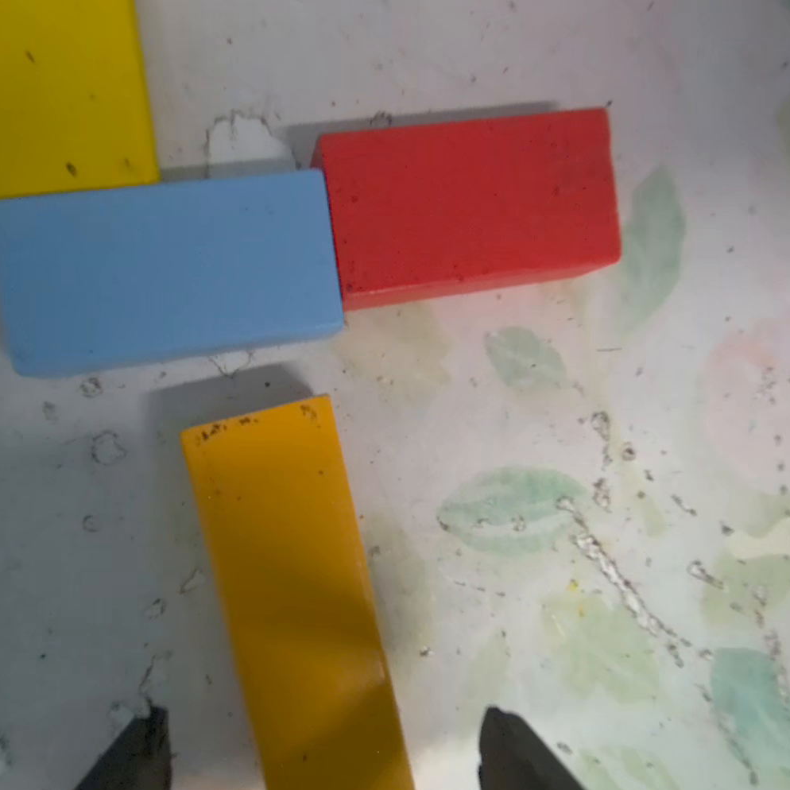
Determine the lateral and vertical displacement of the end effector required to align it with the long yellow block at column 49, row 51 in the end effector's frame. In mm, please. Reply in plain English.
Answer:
To center the long yellow block at column 49, row 51 on the tool axis, the gripper moves 47 millimetres left and 98 millimetres up.
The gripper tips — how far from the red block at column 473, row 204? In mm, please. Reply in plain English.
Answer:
The fingertips are 92 millimetres from the red block at column 473, row 204.
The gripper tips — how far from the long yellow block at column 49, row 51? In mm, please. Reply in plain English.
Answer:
The fingertips are 117 millimetres from the long yellow block at column 49, row 51.
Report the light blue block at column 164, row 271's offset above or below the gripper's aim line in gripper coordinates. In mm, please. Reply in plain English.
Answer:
The gripper's vertical error to the light blue block at column 164, row 271, expressed in its own frame, is 66 millimetres up.
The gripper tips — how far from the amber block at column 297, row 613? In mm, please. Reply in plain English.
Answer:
The fingertips are 18 millimetres from the amber block at column 297, row 613.
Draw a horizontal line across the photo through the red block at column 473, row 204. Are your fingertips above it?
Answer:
No.
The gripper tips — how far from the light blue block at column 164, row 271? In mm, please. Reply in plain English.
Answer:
The fingertips are 79 millimetres from the light blue block at column 164, row 271.
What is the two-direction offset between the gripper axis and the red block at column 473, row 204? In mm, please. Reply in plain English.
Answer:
In the gripper's frame, pointing the fingers straight at the red block at column 473, row 204 calls for a shift of 28 millimetres right and 75 millimetres up.
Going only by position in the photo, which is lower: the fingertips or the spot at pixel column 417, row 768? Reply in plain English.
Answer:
In the photo, the spot at pixel column 417, row 768 appears lower than the fingertips.
